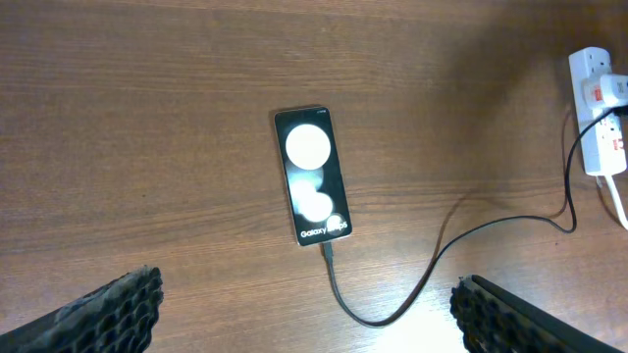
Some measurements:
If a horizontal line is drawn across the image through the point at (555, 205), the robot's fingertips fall below it.
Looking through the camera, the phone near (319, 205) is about 15.5 inches away.
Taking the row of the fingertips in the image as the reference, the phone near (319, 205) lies above it.
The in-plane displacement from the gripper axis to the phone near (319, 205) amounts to 0.2 inches right and 5.2 inches down.
